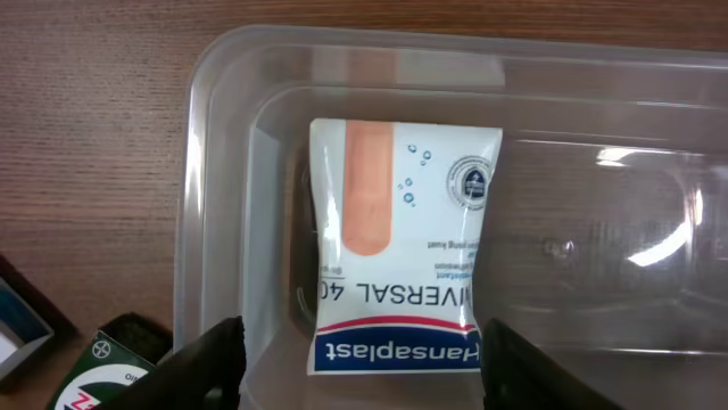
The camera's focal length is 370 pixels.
**Sideways, where's the small dark green Zam-Buk box at (130, 346) compared to the fingertips?
A: right 11.1 cm
B: left 11.1 cm**
B

**Is the small dark green Zam-Buk box at (130, 346) still farther away than 10 cm along the line the tool tip is pointing?
A: No
B: Yes**
A

**In the wrist-mounted camera's picture, how far above or below the tool's aim does the small dark green Zam-Buk box at (130, 346) appear?
A: down 6.4 cm
B: up 6.4 cm**
A

